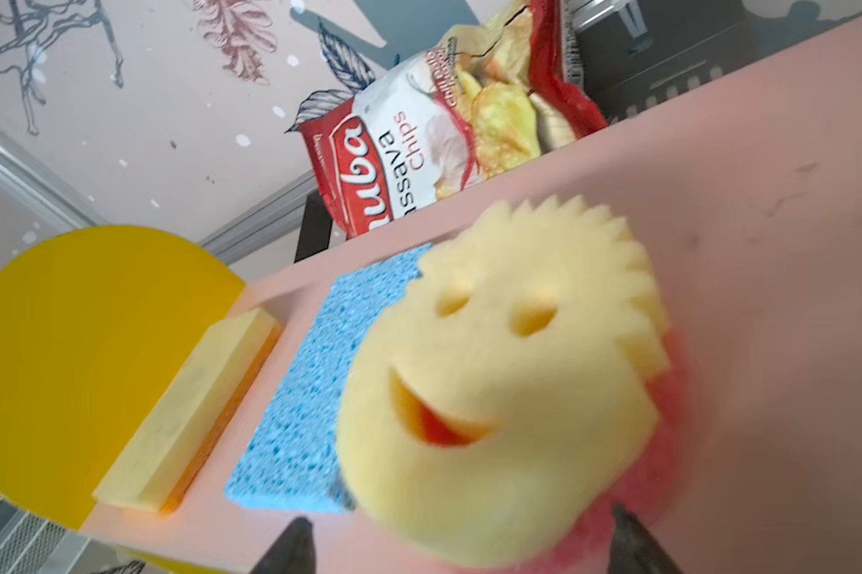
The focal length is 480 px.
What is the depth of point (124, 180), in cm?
64.1
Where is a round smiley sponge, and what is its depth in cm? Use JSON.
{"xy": [500, 416], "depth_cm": 11.4}
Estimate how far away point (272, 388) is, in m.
0.278
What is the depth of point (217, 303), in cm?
41.1
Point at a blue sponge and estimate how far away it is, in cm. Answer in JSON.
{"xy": [286, 475], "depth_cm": 19.0}
